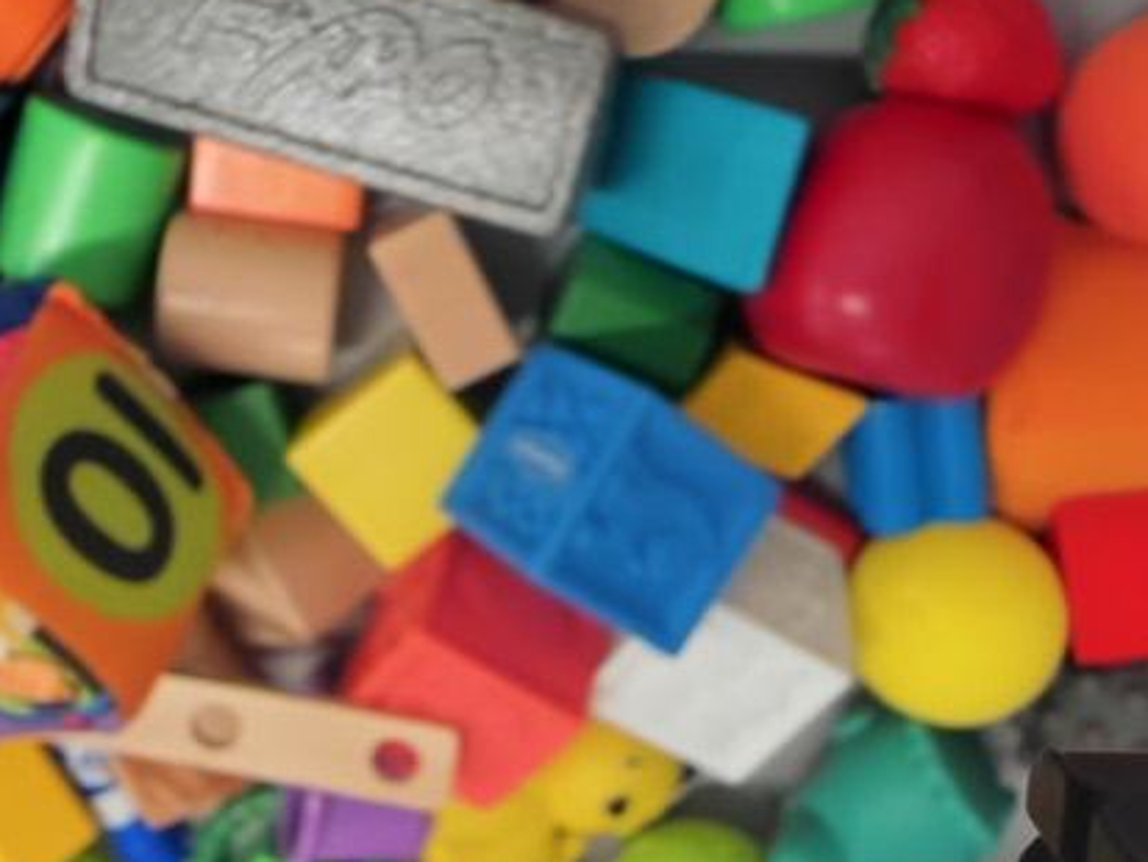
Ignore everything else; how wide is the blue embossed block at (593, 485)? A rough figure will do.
Roughly 0.05 m.
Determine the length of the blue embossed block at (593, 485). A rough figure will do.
0.07 m, roughly.
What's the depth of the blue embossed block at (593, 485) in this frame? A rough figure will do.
Roughly 0.34 m from the viewpoint.
